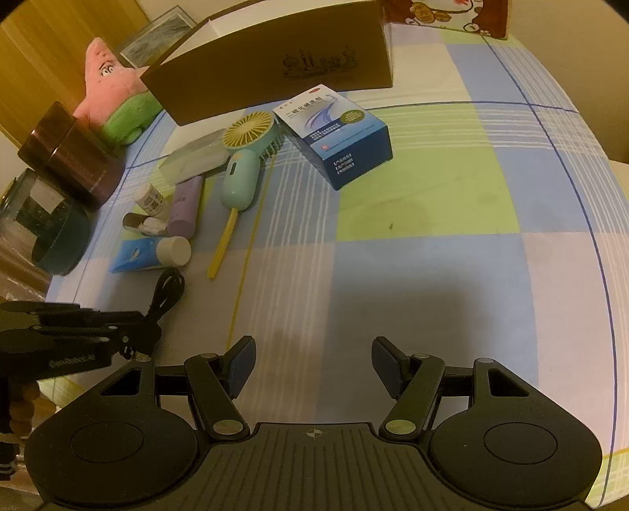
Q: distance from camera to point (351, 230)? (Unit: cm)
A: 22.7 cm
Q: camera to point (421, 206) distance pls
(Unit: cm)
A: 21.7 cm
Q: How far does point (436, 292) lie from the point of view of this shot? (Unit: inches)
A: 7.3 in
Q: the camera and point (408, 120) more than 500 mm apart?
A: No
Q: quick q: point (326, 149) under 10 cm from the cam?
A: No
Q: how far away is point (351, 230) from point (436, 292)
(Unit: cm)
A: 8.2 cm
